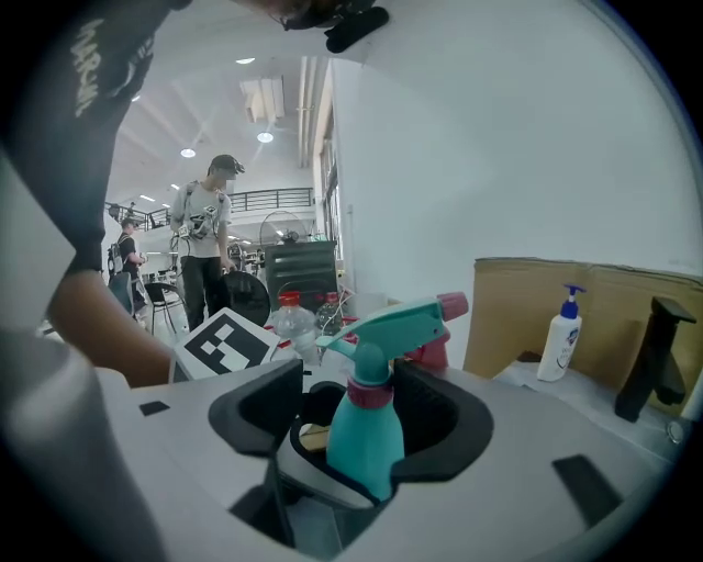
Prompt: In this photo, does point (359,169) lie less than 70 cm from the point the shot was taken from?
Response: no

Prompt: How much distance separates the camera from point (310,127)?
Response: 372.0 cm

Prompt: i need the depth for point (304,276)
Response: 110.6 cm

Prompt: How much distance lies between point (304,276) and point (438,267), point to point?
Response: 82.5 cm

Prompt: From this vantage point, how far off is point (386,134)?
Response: 78.2 cm

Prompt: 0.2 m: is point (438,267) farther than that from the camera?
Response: yes

